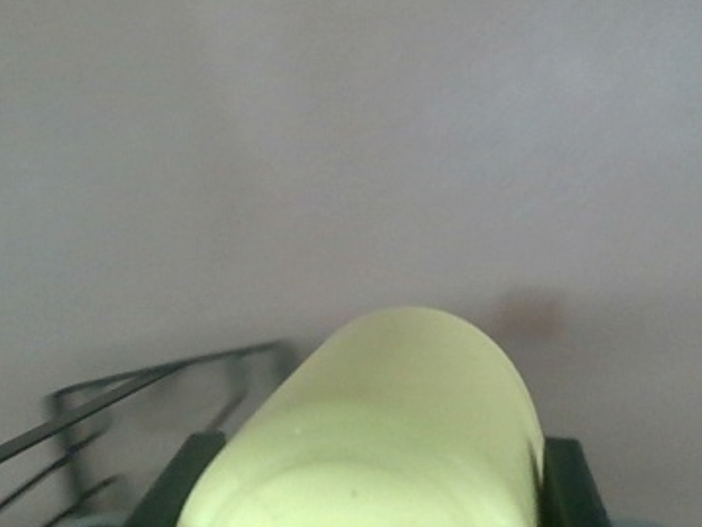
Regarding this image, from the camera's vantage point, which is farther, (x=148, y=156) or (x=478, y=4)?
(x=148, y=156)

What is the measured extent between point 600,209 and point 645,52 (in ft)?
0.27

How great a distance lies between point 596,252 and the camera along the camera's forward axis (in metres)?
0.37

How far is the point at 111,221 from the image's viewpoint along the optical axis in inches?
16.74

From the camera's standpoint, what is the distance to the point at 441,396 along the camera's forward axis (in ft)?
0.43

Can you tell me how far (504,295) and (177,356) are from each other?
6.94 inches

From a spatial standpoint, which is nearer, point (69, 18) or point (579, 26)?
point (579, 26)

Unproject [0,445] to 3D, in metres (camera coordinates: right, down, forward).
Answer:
(-0.189, 0.098, 0.449)

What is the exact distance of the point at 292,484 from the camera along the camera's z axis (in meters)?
0.12

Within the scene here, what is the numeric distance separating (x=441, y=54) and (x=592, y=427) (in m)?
0.20

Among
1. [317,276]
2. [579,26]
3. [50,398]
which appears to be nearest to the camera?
[579,26]

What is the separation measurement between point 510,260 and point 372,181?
81 mm

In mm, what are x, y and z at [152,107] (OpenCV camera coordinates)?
(-105, -84, 415)

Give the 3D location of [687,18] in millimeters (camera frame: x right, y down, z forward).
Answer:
(166, -121, 350)

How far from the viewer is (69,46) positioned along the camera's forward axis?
16.61 inches

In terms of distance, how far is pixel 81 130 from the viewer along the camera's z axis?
1.392ft

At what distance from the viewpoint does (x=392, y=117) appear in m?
0.39

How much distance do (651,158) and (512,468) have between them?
277 mm

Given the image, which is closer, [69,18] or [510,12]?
[510,12]

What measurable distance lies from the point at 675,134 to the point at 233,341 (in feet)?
0.82

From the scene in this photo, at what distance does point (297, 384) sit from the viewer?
0.461 feet

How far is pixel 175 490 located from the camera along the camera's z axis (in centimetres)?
14.0

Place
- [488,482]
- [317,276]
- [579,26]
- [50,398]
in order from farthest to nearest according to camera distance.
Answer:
[50,398] → [317,276] → [579,26] → [488,482]
